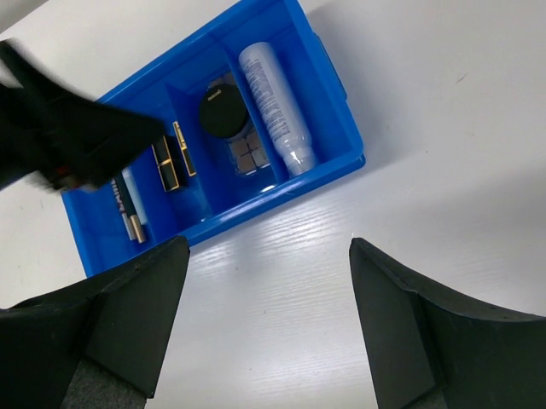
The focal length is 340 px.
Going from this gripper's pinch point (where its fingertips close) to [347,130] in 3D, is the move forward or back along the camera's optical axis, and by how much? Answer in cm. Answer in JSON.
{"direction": "forward", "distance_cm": 14.9}

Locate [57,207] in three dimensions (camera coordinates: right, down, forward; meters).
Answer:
(-0.352, 0.009, 0.523)

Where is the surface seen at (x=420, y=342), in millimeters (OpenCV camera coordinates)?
(32, 32, 76)

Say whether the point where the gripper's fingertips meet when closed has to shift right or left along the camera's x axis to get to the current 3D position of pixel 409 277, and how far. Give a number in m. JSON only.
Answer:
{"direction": "right", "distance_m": 0.044}

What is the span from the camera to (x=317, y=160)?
36.4 cm

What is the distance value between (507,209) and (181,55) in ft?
1.220

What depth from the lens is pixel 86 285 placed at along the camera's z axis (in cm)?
9.1

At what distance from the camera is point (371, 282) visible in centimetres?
11.6

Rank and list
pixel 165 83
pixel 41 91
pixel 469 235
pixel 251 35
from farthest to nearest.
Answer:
pixel 165 83 → pixel 251 35 → pixel 469 235 → pixel 41 91

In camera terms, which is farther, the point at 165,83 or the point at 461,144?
the point at 165,83

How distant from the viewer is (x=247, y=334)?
1.355 feet

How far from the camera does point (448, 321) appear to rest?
0.063 m

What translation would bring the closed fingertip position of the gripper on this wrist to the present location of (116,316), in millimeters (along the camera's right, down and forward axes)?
(-38, 11, -61)

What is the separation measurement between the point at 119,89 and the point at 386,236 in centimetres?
34.4

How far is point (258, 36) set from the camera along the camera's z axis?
0.370m

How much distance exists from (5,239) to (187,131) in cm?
42.0

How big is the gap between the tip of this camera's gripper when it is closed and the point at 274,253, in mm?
259

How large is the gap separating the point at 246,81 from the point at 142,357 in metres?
0.335

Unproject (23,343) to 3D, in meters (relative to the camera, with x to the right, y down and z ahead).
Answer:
(-0.044, 0.024, 0.057)

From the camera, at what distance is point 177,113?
1.273 ft

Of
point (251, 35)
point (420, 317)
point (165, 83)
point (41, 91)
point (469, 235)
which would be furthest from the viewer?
point (165, 83)

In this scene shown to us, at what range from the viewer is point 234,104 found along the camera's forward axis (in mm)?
381

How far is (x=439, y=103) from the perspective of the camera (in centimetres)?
34.9

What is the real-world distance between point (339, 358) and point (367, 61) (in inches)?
13.24

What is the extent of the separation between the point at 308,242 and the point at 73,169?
24.8 cm

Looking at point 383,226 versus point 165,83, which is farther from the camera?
point 165,83

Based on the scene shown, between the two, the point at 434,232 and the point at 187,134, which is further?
the point at 187,134
